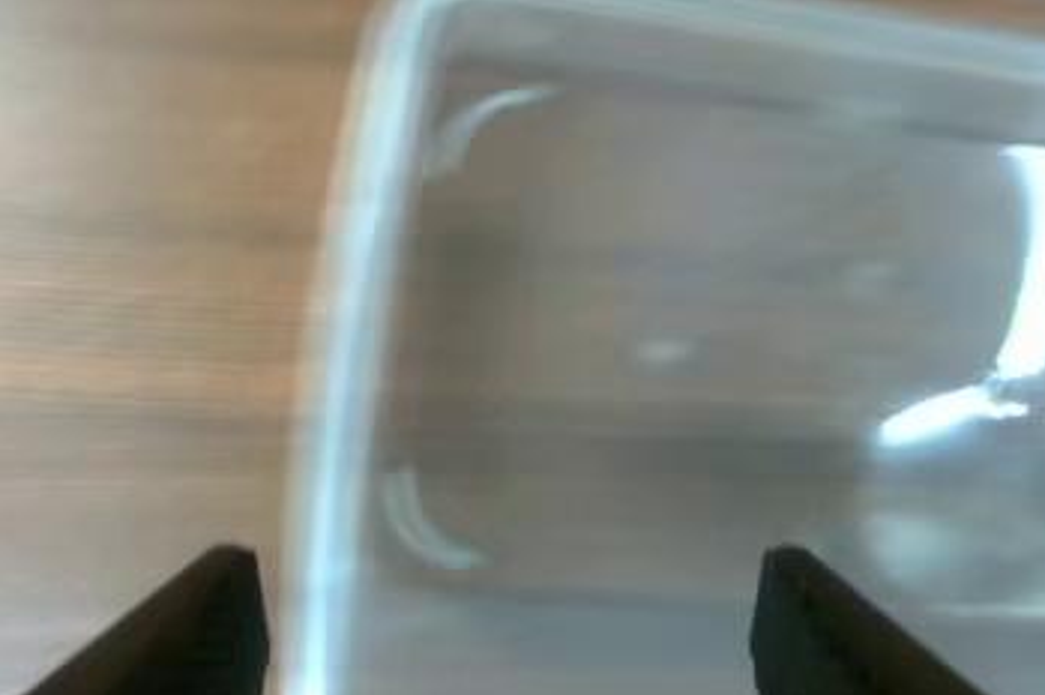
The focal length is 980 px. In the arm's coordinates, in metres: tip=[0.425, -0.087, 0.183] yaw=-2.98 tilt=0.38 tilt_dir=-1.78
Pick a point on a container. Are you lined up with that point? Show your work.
Container: pixel (941, 301)
Where the gripper would land: (418, 294)
Error right in the image: about 0.169 m
Error up in the image: about -0.004 m
Image right, in the arm's axes = (cos(yaw), sin(yaw)) = (cos(-2.98), sin(-2.98)) = (-0.987, -0.161)
Image up, in the arm's axes = (-sin(yaw), cos(yaw)) = (0.161, -0.987)
Move = error right * image right + error up * image up = 0.169 * (-0.987, -0.161) + (-0.004) * (0.161, -0.987) = (-0.167, -0.023) m
New position = tip + move = (0.425, -0.087) + (-0.167, -0.023) = (0.258, -0.110) m
Distance to move = sqrt((-0.167)^2 + (-0.023)^2) = 0.169 m
Lined up (within 0.02 m)? 0.169 >= 0.02, so no
